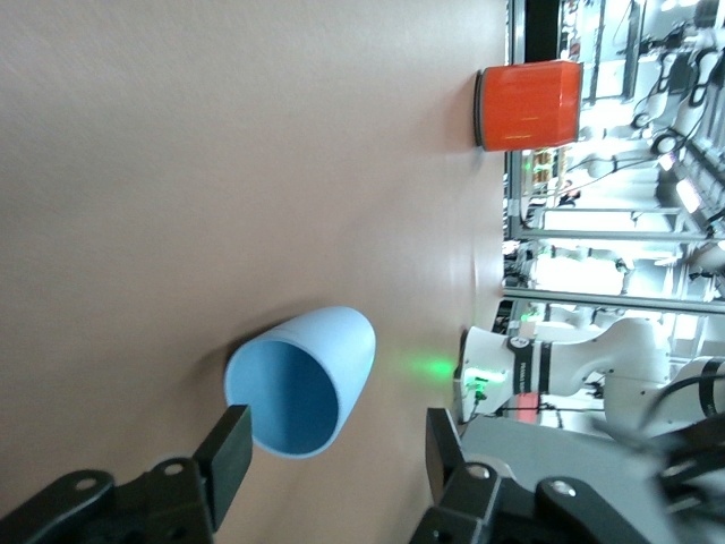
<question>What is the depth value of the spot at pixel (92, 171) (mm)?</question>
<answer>187</answer>
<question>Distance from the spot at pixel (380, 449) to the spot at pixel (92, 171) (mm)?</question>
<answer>455</answer>
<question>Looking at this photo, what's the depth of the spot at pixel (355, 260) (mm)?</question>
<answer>439</answer>
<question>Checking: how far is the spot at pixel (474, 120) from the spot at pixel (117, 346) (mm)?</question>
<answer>923</answer>
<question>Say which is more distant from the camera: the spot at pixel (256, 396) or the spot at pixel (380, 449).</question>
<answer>spot at pixel (380, 449)</answer>
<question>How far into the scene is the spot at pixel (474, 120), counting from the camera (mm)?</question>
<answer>967</answer>
